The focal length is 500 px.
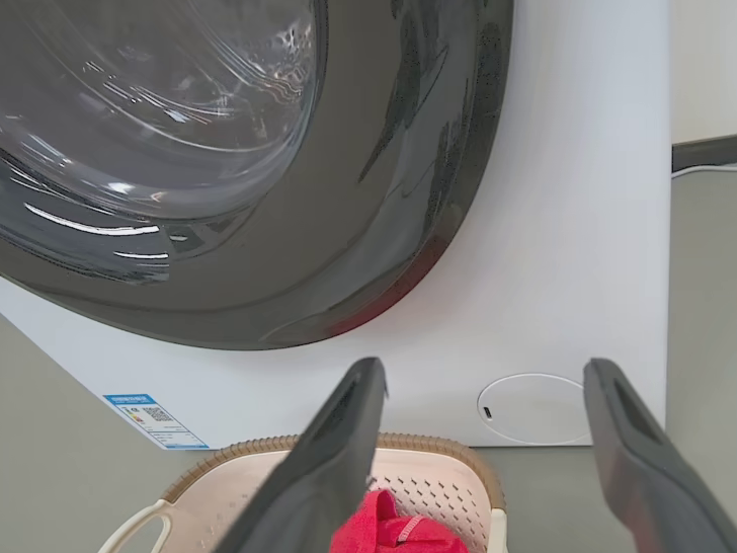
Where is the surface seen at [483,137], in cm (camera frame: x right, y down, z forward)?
(5.2, -6.3, 22.1)

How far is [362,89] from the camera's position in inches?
9.43

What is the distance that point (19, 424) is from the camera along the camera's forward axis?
887 millimetres

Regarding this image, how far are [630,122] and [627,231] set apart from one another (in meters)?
0.069

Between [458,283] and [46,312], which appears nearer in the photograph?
[458,283]

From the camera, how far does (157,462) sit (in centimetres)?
69.8

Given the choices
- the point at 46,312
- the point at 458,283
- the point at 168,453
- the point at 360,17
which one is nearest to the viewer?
the point at 360,17

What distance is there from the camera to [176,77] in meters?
0.339

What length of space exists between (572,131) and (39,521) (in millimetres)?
796

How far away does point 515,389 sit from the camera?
401mm

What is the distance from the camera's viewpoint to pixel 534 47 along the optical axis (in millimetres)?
228

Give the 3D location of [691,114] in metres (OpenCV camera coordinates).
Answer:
(0.451, -0.230, 0.625)

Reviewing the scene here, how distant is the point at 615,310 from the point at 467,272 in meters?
0.106

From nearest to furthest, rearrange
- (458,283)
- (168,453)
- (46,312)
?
(458,283), (46,312), (168,453)

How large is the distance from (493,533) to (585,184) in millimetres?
226

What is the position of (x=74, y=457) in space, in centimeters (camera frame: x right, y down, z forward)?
(-40.3, 25.4, 77.7)

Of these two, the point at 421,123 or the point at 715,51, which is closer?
the point at 421,123

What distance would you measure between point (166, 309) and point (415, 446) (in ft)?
0.694

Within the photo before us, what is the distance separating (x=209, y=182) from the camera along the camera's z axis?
36.6 centimetres

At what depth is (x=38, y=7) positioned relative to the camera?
1.114ft

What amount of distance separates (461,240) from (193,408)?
0.381 m

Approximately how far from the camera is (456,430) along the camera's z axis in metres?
0.469

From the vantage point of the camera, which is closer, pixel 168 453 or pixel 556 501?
pixel 556 501
